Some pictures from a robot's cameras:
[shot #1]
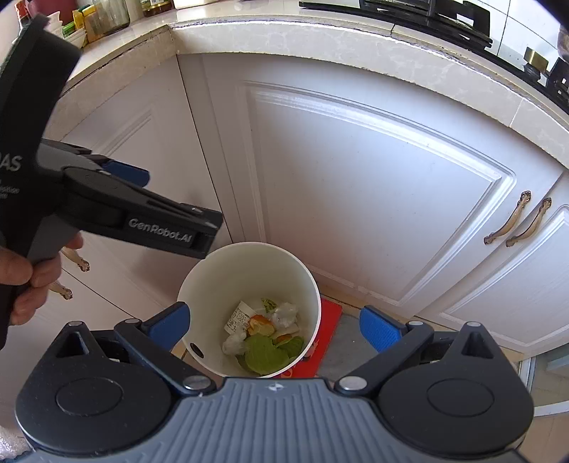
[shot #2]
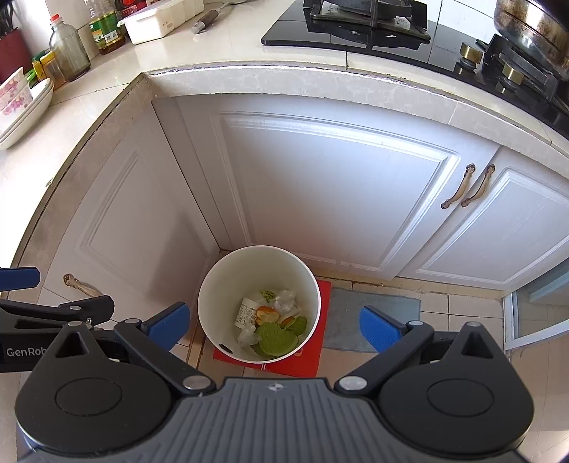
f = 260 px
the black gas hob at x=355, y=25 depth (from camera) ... 336 mm.
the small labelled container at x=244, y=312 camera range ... 715 mm.
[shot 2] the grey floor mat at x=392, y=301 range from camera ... 958 mm.
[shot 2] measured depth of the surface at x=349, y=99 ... 309 mm.
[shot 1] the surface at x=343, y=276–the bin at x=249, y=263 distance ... 333 mm.
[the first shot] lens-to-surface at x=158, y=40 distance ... 259 mm.
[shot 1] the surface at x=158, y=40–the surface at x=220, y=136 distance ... 257 mm.
